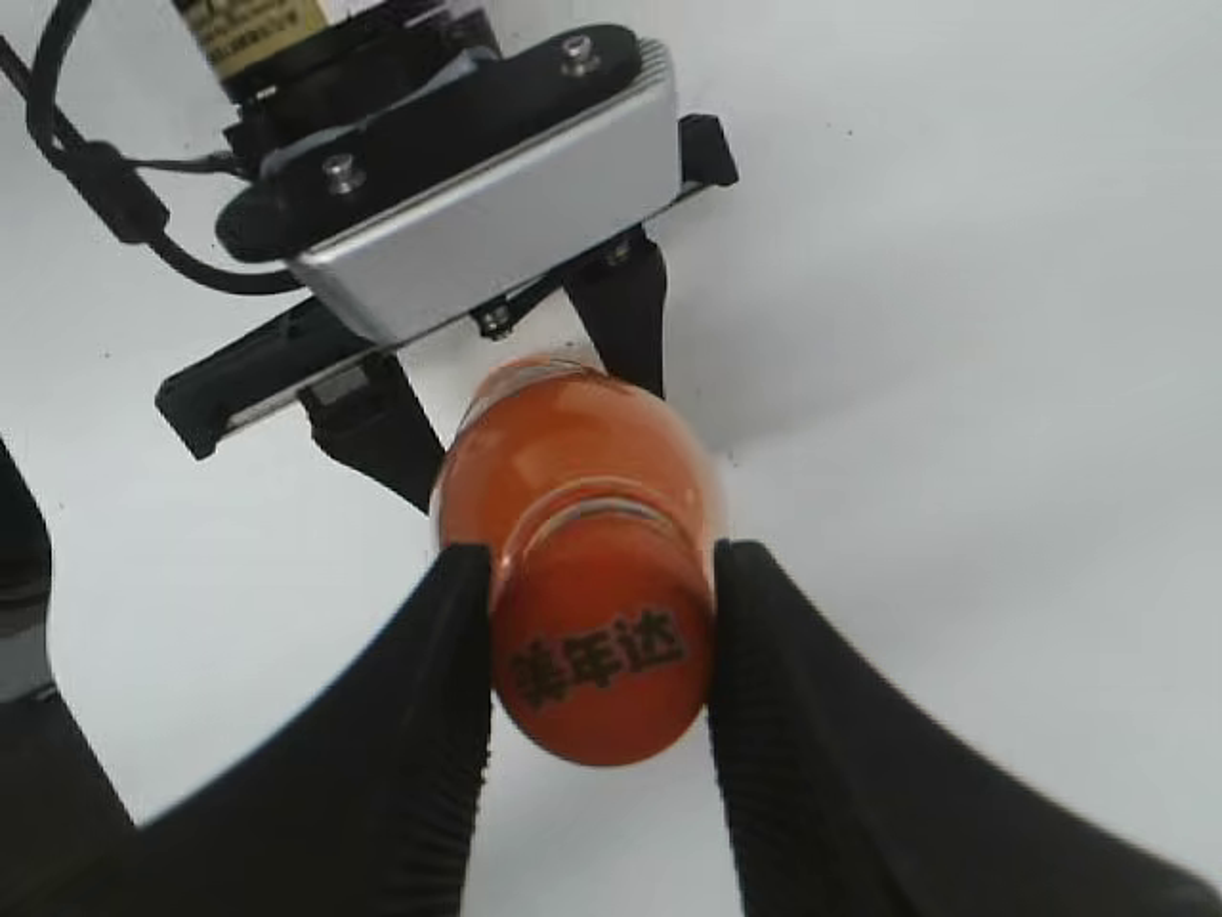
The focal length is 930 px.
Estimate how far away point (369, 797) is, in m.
0.069
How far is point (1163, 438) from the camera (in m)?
0.390
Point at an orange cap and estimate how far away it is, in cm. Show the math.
Position in the image: (604, 610)
Edge pixels: (602, 514), (602, 765)
Size in the image = 765 - 514 = 251 px
Actual size ≈ 3.1 cm
Distance = focal length · actual size / size in the image = 930 · 3.1 / 251 = 11.5 cm
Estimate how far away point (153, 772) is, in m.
0.353
